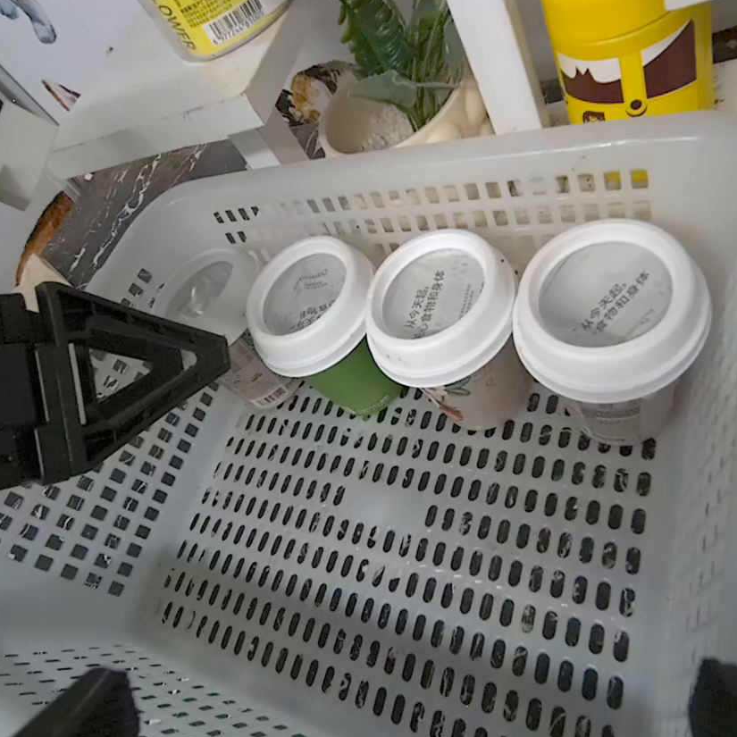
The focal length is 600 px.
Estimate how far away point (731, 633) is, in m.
0.142
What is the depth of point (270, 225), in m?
0.348
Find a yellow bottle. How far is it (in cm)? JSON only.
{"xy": [632, 50], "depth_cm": 27.0}
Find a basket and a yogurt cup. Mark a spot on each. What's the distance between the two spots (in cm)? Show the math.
Basket: pixel (413, 616), depth ≈ 27.5 cm
Yogurt cup: pixel (615, 307), depth ≈ 23.5 cm
Offset across the image ≈ 15.1 cm
Depth offset = 27.5 − 23.5 = 4.0 cm
Distance = √(offset across the image² + depth offset²) = √(15.1² + 4.0²) = 15.6 cm
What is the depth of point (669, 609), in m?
0.227
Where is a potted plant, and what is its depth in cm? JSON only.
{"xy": [413, 103], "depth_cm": 32.9}
